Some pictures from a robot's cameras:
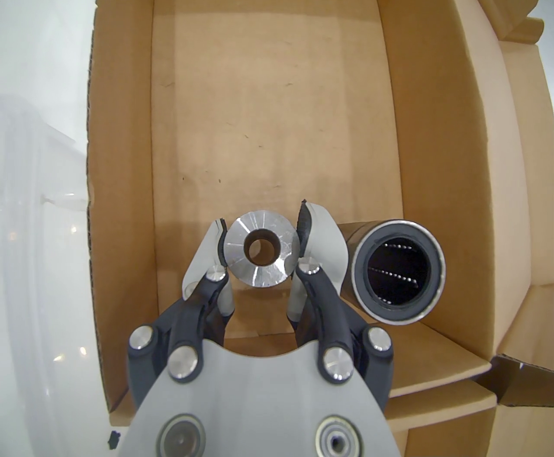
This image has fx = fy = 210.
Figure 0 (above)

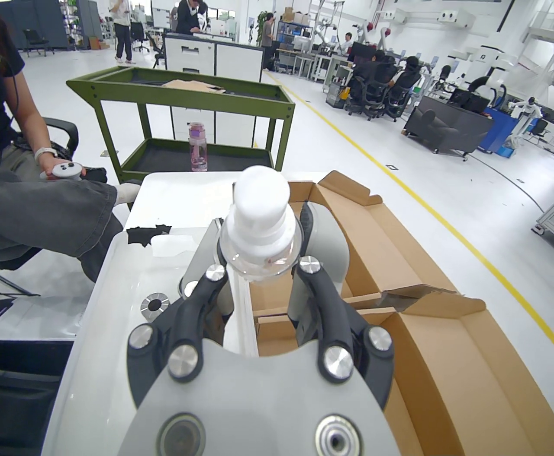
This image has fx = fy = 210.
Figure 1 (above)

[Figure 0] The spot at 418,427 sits 0.16 meters from the camera.
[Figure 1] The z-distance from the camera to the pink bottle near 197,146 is 0.90 meters.
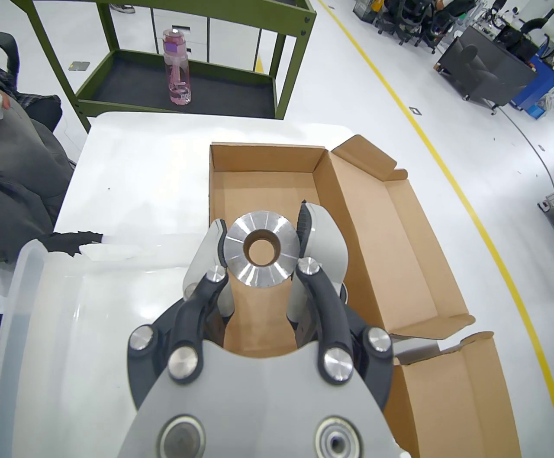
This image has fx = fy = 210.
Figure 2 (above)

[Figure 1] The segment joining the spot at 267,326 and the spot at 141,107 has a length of 1.15 meters.
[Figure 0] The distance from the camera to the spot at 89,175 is 0.09 meters.
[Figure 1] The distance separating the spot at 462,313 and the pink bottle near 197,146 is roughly 1.01 meters.
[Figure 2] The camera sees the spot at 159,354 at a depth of 0.07 meters.
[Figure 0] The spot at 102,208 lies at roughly 0.10 meters from the camera.
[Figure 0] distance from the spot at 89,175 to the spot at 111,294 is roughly 0.06 meters
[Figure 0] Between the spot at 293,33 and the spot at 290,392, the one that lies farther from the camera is the spot at 293,33.
